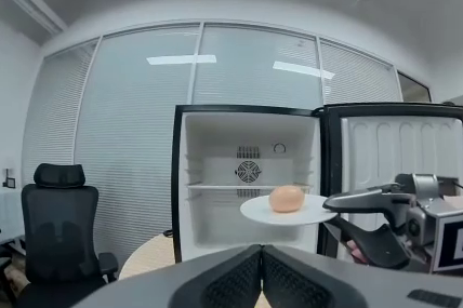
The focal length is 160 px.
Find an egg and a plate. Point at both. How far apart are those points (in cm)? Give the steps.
Egg: pixel (286, 199), depth: about 23.0 cm
Plate: pixel (256, 209), depth: about 24.3 cm
Gap in the image plane: about 4.5 cm
Depth gap = 24.3 - 23.0 = 1.3 cm
Straight-line distance = sqrt(gap in the image plane^2 + depth gap^2) = sqrt(4.5^2 + 1.3^2) = 4.7 cm
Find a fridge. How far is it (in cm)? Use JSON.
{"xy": [233, 152], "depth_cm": 61.6}
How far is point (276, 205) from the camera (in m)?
0.231
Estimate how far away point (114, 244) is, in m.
1.032
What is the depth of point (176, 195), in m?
0.395
